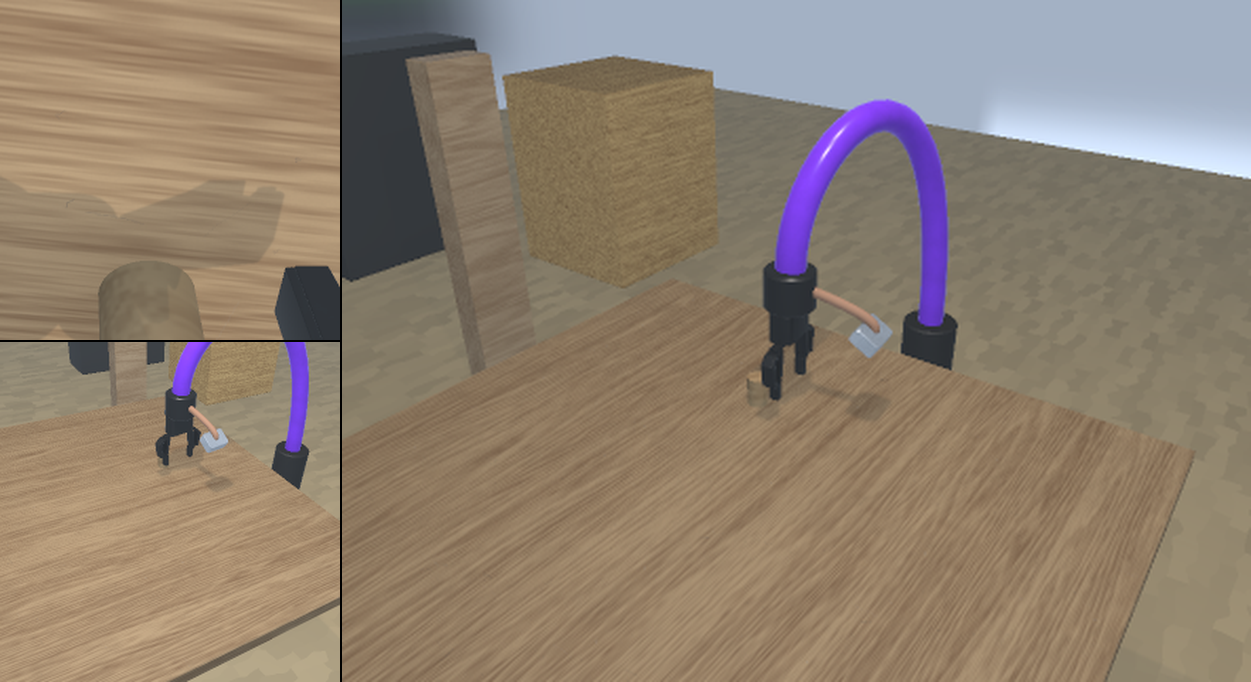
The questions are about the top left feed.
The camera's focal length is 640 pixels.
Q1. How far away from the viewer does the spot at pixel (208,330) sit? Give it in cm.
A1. Approximately 20.8 cm

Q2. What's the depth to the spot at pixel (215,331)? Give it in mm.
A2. Approximately 208 mm

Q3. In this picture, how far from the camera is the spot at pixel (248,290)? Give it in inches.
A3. Approximately 7.8 in

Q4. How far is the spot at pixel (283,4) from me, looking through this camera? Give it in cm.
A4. Approximately 14.1 cm

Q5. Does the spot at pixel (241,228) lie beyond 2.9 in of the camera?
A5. Yes

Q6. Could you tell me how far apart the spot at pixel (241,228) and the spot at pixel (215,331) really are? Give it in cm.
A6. Approximately 4.3 cm

